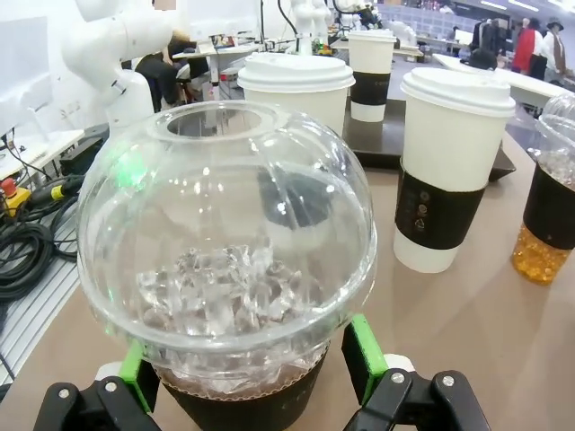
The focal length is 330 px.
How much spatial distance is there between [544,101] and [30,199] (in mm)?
2175

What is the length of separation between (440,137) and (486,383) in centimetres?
17.8

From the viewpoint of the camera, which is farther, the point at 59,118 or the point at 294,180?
the point at 59,118

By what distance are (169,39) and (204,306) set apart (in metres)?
0.710

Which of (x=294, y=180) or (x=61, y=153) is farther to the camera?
(x=61, y=153)

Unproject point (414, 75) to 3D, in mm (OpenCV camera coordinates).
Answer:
(91, -106, 204)

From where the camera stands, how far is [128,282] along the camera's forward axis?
3.26 inches

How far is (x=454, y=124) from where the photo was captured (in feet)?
0.612

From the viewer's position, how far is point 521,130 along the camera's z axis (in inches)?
125.52

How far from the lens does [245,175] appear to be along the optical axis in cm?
9.0

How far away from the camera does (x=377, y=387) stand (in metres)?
0.082

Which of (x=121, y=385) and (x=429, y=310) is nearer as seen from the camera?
(x=121, y=385)

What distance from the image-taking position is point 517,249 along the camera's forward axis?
0.867 ft

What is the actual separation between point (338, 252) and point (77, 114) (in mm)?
3188

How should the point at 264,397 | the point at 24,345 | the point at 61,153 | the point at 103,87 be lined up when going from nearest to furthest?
the point at 264,397 < the point at 24,345 < the point at 103,87 < the point at 61,153

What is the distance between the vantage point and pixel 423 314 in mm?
239

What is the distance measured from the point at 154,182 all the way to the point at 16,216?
2.450 feet

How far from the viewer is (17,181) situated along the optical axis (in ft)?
2.130

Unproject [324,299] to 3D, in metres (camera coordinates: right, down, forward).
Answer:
(0.011, 0.021, 0.090)

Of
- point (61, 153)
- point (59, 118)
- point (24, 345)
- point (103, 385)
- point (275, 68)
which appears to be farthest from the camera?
point (59, 118)

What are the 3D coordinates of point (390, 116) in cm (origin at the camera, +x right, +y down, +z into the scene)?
(20.9, -21.9, 61.5)

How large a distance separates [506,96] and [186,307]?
0.225m

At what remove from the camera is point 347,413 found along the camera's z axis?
179 millimetres
